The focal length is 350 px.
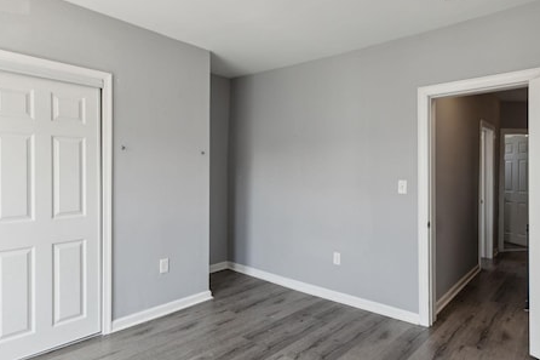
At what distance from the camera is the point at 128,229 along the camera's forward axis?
3.10m

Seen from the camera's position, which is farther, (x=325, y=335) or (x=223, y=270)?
(x=223, y=270)

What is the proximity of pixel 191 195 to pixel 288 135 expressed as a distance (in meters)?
1.30

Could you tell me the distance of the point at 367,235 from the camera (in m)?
3.33

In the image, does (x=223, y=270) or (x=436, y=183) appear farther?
(x=223, y=270)

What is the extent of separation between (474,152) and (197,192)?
3503mm

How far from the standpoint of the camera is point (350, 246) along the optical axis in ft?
11.4

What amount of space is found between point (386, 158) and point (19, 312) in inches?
121

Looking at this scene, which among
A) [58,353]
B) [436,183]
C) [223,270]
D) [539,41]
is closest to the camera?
[539,41]

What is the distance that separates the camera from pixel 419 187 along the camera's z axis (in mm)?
2923

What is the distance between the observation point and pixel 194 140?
11.5ft

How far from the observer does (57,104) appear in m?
2.71

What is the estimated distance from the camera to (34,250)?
266 centimetres

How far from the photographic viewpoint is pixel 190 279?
11.7 ft

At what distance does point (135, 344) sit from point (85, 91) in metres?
1.99

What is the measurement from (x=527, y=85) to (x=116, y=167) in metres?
3.28

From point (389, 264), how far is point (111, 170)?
2.56 metres

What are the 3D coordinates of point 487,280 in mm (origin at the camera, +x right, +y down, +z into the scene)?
(2711, 1250, 4107)

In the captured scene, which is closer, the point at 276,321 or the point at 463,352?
the point at 463,352

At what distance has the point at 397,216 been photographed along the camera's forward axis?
3.10 meters

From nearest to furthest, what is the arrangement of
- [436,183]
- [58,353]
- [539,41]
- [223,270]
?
[539,41] → [58,353] → [436,183] → [223,270]

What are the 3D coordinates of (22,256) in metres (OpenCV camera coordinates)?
(-1.71, 0.53, 2.61)

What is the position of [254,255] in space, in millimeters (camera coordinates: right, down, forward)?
(-172, 944, 4446)
